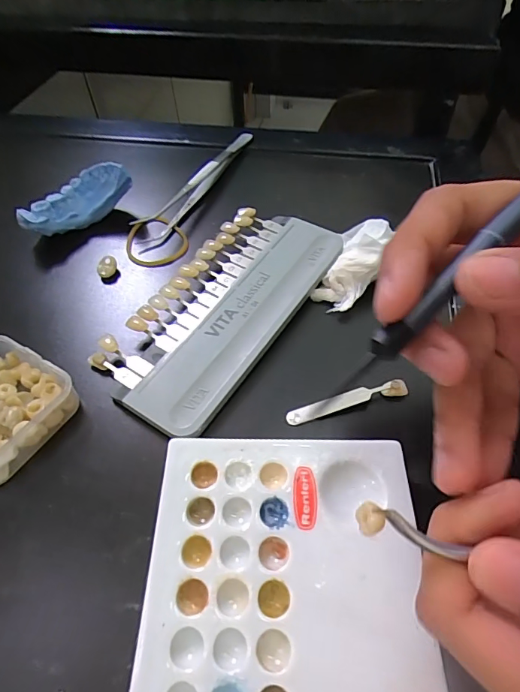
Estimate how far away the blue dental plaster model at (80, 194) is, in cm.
26.6
